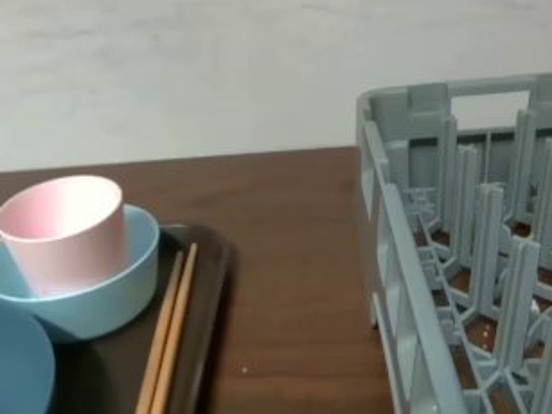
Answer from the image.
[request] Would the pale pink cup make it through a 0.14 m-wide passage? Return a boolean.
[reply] True
